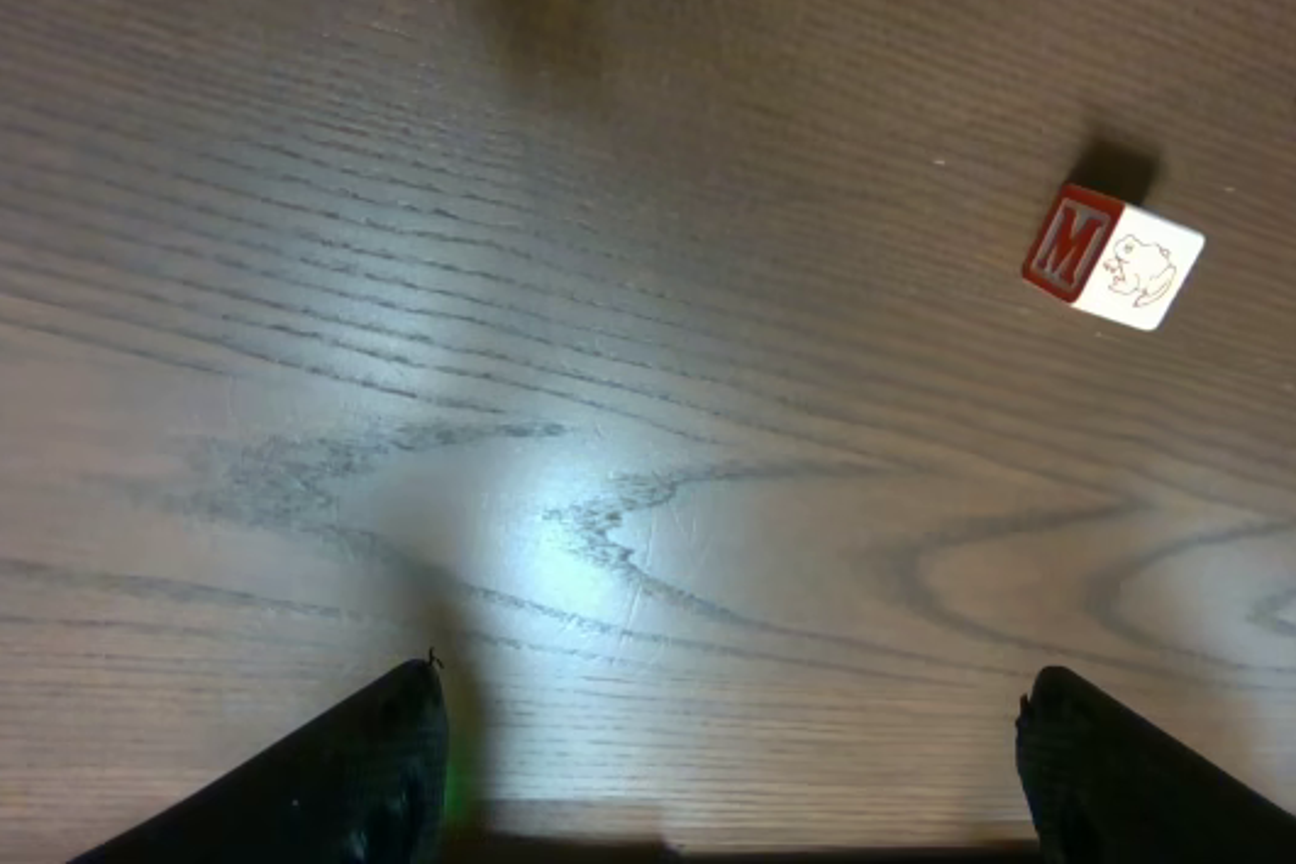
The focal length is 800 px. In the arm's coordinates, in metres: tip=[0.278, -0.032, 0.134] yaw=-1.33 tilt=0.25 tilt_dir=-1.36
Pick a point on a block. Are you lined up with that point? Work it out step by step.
Block: at (1111, 257)
Spot straight below the gripper: (606, 320)
Gap right in the picture ≈ 0.133 m
Gap up in the picture ≈ 0.019 m
Picture right, in the arm's axes = (cos(yaw), sin(yaw)) = (cos(-1.33), sin(-1.33)) = (0.238, -0.971)
Picture up, in the arm's axes = (-sin(yaw), cos(yaw)) = (0.971, 0.238)
Move = gap right × picture right + gap up × picture up = 0.133 × (0.238, -0.971) + 0.019 × (0.971, 0.238) = (0.050, -0.125) m
New position = tip + move = (0.278, -0.032) + (0.050, -0.125) = (0.328, -0.157) m
Distance to move = √(0.050² + (-0.125)²) = 0.135 m
Lined up (within 0.02 m)? 0.135 ≥ 0.02, so no
